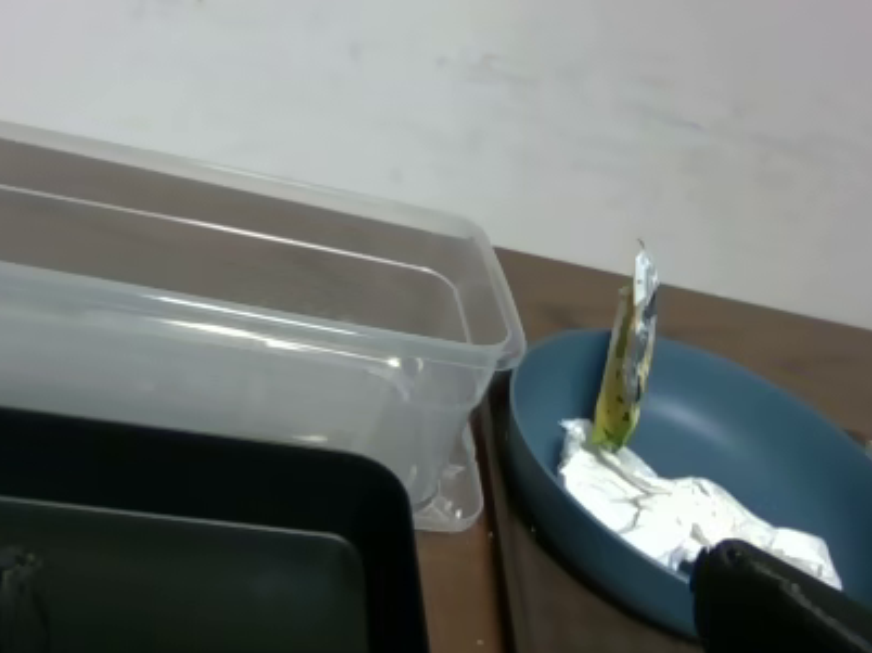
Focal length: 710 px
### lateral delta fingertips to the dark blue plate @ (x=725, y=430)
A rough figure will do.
right by 0.21 m

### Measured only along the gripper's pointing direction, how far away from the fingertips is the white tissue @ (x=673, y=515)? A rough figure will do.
0.18 m

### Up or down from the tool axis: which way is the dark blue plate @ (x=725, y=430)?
down

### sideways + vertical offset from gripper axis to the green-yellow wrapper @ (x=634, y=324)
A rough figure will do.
right by 0.14 m and down by 0.09 m

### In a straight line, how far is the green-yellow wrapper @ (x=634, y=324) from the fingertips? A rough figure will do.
0.32 m

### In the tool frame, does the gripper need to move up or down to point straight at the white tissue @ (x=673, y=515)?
down

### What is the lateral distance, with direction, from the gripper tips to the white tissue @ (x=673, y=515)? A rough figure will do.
right by 0.14 m

